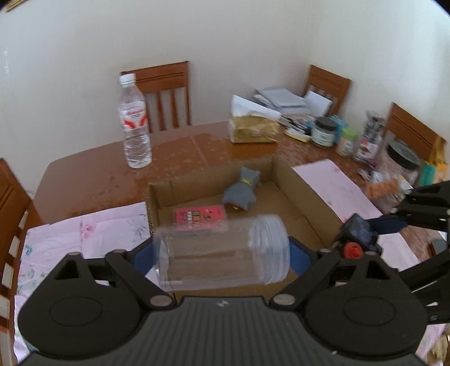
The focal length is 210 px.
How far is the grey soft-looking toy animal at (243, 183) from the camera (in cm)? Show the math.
Physical size ~ 7.2 cm
Edge pixels: (236, 209), (248, 168)
Apparent size = sqrt((248 - 236)**2 + (209 - 168)**2) = 43 px
Depth = focal length * physical size / apparent size = 210 * 7.2 / 43 = 35.2 cm
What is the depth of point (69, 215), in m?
0.35
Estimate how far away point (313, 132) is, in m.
0.57
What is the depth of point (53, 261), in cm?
26.4
